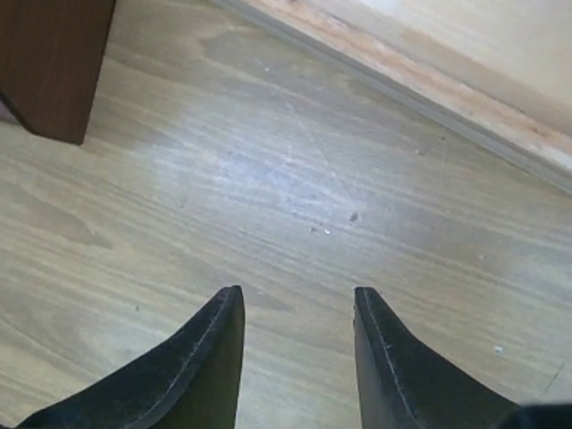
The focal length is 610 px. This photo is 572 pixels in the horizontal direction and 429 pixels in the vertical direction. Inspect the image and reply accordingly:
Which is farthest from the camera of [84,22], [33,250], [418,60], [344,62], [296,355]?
[33,250]

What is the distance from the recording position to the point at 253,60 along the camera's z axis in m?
0.402

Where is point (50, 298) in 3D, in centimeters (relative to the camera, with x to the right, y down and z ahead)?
(-16.6, 5.9, 43.6)

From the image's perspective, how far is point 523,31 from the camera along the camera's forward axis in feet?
1.128

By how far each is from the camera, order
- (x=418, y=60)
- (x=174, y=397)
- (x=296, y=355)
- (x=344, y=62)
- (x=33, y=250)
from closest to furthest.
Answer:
(x=174, y=397) < (x=418, y=60) < (x=344, y=62) < (x=296, y=355) < (x=33, y=250)

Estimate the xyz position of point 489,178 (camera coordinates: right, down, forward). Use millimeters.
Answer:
(119, -21, 347)

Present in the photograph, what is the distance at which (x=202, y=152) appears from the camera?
1.338 ft

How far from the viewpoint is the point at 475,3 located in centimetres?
35.4

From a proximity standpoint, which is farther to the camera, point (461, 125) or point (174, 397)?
point (461, 125)

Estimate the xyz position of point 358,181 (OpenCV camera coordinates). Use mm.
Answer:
(45, -20, 372)

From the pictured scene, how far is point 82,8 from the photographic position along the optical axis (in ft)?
1.337

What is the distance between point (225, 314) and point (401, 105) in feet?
0.891

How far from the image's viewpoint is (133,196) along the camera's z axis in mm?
421

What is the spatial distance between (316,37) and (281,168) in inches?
3.53

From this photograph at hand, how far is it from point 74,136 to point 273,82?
14.6 cm

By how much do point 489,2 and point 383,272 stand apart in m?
0.172

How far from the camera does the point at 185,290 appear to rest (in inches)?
15.85

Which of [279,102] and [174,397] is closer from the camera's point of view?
[174,397]

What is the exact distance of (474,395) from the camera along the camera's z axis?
0.261 ft

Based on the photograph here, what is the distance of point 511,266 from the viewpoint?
0.339 meters

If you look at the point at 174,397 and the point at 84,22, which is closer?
the point at 174,397

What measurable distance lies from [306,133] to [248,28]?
0.083m

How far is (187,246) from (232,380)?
0.282m
